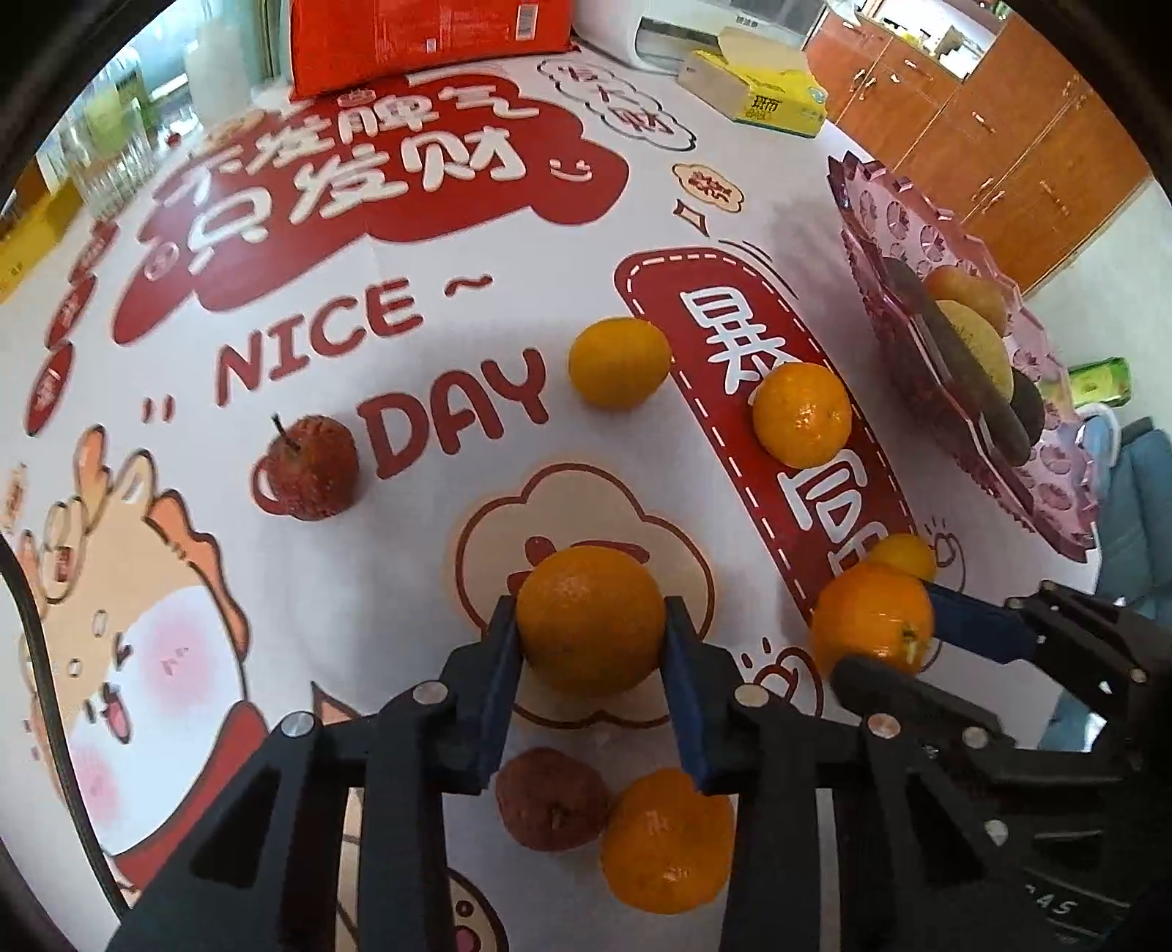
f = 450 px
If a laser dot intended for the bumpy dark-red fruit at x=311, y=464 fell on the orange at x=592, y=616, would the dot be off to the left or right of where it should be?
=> right
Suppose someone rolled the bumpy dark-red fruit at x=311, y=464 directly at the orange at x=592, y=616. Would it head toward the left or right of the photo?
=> right
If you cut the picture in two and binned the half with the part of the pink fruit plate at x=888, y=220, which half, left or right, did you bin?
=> right
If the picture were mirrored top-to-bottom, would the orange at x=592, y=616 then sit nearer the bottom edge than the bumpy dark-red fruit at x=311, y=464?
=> no
